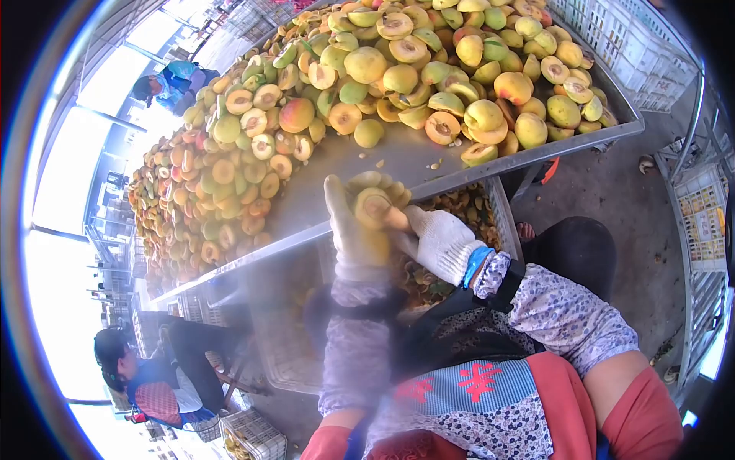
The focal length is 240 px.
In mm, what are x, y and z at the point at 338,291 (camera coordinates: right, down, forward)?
(-61, 71, 284)

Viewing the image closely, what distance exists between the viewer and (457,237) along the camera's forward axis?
11.07 inches

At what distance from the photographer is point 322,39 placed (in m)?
0.322

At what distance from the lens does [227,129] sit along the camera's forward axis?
35.2 centimetres

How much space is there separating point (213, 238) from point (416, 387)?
1.965ft

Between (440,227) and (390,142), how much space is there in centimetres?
22.8

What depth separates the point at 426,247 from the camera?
286mm

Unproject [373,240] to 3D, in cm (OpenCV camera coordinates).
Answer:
(-1.7, 0.7, 29.2)

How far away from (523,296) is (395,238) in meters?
0.176

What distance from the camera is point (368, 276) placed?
0.943ft

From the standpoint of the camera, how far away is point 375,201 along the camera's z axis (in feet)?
0.993

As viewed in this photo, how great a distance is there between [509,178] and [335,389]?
25.86 inches

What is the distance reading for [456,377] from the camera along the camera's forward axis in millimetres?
221

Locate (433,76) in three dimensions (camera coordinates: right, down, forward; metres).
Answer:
(0.074, -0.252, 0.308)

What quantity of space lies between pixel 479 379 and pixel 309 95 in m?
0.546

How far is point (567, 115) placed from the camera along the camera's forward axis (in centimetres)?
25.4

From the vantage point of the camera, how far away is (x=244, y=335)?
37.36 inches
